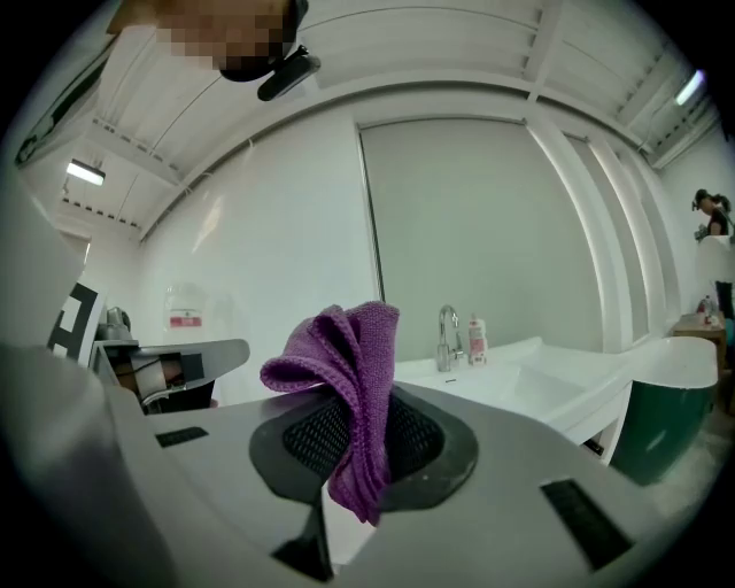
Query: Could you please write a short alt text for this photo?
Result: A gripper holds a folded cloth near a white sink in a bright room.
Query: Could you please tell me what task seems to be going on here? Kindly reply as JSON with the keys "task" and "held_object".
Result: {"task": "holding or moving a cloth near a sink, possibly for wiping", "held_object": "purple cloth"}
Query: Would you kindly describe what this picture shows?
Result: A fisheye view shows a grey gripper with black textured pads holding a purple cloth, with a white sink, a chrome faucet and a bottle behind it, and a person visible in the background at the right.
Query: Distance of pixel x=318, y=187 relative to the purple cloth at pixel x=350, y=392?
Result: 1133 millimeters
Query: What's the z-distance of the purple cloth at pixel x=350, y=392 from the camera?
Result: 81 millimeters
